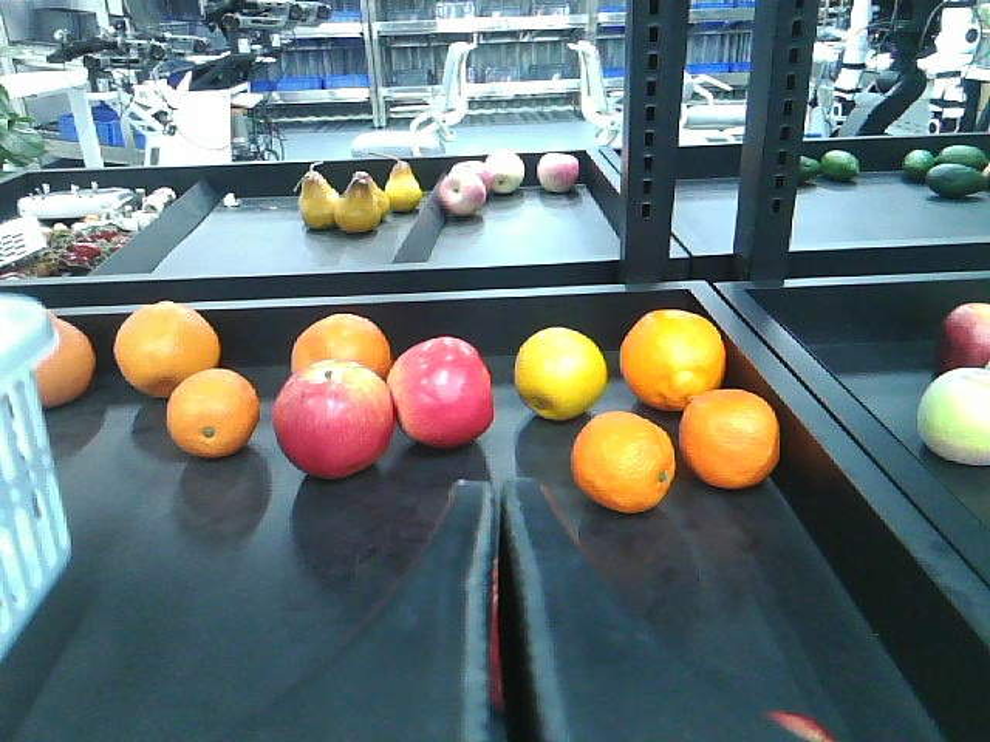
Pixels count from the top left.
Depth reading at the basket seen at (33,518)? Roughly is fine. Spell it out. Thirty-nine centimetres.
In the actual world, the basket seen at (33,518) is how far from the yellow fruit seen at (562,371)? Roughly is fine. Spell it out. Forty-one centimetres.
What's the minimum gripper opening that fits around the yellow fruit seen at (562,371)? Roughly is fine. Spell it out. Eight centimetres.
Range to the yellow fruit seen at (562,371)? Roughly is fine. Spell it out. Sixty-seven centimetres.
